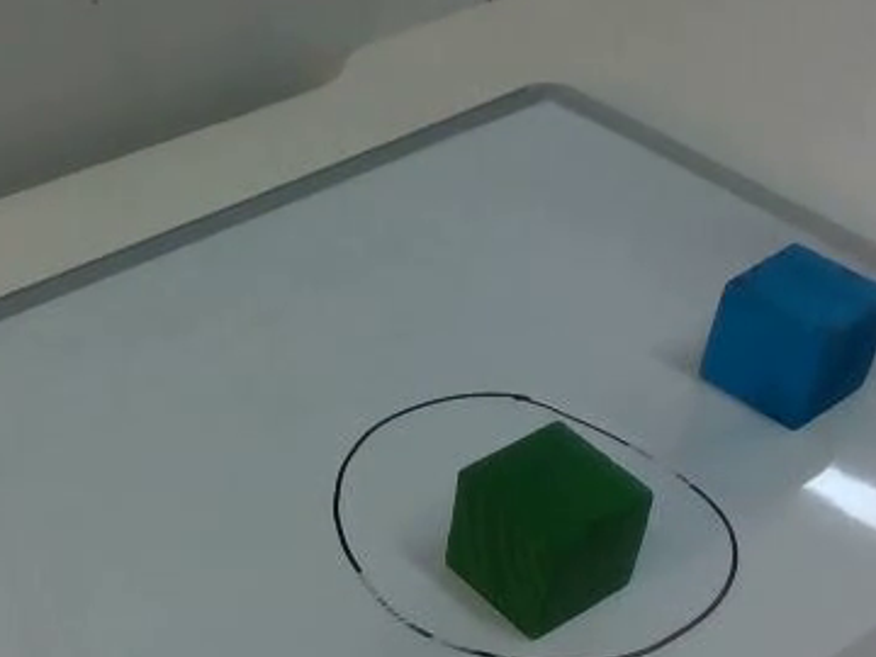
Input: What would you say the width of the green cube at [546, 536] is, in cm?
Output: 6.9 centimetres.
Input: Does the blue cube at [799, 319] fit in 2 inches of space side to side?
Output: No.
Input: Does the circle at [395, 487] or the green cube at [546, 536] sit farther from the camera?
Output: The circle.
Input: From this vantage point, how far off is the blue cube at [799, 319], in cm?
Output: 58.5 centimetres.
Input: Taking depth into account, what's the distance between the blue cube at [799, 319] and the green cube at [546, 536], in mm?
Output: 167 millimetres.
